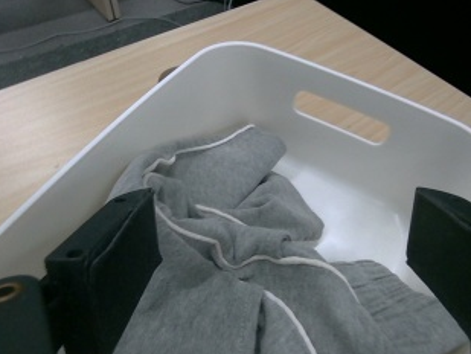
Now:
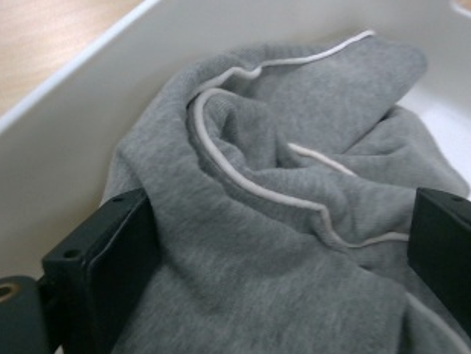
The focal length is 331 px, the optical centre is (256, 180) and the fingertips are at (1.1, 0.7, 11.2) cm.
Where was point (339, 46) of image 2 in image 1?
[231, 136]
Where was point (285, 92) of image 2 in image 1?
[195, 170]
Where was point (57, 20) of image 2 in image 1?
[24, 126]
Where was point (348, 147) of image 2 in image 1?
[237, 203]
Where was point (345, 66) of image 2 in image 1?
[235, 150]
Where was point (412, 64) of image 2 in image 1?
[274, 147]
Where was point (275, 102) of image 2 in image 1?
[188, 178]
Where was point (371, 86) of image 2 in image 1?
[250, 163]
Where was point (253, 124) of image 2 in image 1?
[173, 194]
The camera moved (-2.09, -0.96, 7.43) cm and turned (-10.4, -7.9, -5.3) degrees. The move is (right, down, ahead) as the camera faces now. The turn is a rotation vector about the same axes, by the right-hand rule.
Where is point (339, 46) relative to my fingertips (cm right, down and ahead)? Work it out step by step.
In image 1: (231, 136)
Lens distortion: small
Corrected for the turn = (231, 136) rotated by (10.4, 7.9, 5.3) degrees = (284, 73)
Parallax in x = 284 − 339 = -55 px
Pixels from centre = 284 − 256 = 28 px
Depth = (focal length × move right − pixels from centre × move ahead) / parallax = (331 × (-2.09) − 28 × 7.43) / (-55) = (-691.79 − 208.04) / (-55) = -899.83 / (-55) = 16.4 cm
Right of the camera = (x − centre x) × depth / focal length = (339 − 256) × 16.4 / 331 = 4.1 cm
Down from the camera = (y − centre y) × depth / focal length = (46 − 180) × 16.4 / 331 = -6.6 cm
Offset = (right, down, depth) − fingertips = (4.1, -6.6, 16.4) − (1.1, 0.7, 11.2) = (3.0, -7.3, 5.2) cm
Between the fingers? no
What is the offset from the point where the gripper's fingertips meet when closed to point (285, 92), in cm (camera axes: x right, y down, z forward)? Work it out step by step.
In image 1: (195, 170)
Lens distortion: small
Corrected for the turn = (195, 170) rotated by (10.4, 7.9, 5.3) degrees = (244, 106)
Parallax in x = 244 − 285 = -41 px
Pixels from centre = 244 − 256 = -12 px
Depth = (focal length × move right − pixels from centre × move ahead) / parallax = (331 × (-2.09) − (-12) × 7.43) / (-41) = (-691.79 − (-89.16)) / (-41) = -602.63 / (-41) = 14.7 cm
Right of the camera = (x − centre x) × depth / focal length = (285 − 256) × 14.7 / 331 = 1.3 cm
Down from the camera = (y − centre y) × depth / focal length = (92 − 180) × 14.7 / 331 = -3.9 cm
Offset = (right, down, depth) − fingertips = (1.3, -3.9, 14.7) − (1.1, 0.7, 11.2) = (0.2, -4.6, 3.5) cm
Between the fingers? no
